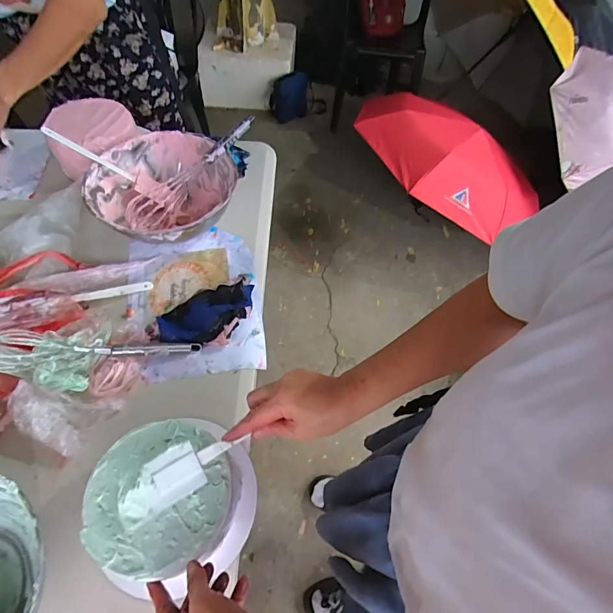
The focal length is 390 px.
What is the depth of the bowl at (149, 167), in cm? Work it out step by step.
Opposite edges: (82, 184), (237, 184)
True span ≈ 27.2 cm
Span in pixels = 237 - 82 = 155 px
Distance = focal length * true span / span in pixels = 390 * 27.2 / 155 = 68.4 cm
